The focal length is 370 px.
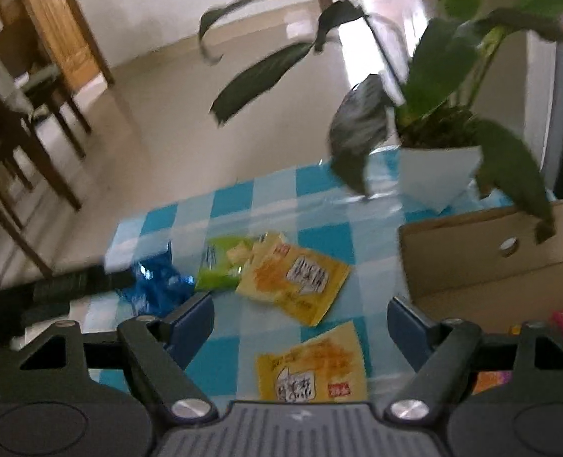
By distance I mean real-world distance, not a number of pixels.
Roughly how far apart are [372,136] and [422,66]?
43mm

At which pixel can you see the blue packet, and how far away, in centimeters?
(160, 283), 34.3 centimeters

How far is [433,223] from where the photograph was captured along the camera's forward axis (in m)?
0.24

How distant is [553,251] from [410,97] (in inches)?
8.48

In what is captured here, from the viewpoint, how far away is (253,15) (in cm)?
221.0

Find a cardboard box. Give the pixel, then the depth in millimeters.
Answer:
(479, 253), 254 millimeters

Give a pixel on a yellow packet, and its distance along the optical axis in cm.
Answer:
[314,367], 26.3 cm

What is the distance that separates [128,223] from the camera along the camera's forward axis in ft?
1.68

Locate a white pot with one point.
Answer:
[439,173]

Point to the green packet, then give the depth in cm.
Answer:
[224, 263], 36.6 cm

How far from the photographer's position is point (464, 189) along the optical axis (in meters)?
0.34

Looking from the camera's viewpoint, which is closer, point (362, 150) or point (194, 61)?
point (362, 150)

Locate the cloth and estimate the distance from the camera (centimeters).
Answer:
(264, 198), 44.4 centimeters

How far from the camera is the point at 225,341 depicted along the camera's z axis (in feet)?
1.05

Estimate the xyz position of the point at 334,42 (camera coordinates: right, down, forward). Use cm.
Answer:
(26.1, -94.2, 169.7)

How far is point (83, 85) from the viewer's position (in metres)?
2.98

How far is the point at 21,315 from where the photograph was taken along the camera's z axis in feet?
0.54

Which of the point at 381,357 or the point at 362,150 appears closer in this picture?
the point at 362,150

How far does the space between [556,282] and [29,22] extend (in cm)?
217.4

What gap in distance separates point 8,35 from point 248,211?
6.074 feet

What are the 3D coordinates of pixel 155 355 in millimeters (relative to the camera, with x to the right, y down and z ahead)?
(-29, 29, 78)

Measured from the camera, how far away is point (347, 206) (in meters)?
0.39

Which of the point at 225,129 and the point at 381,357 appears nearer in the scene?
the point at 381,357
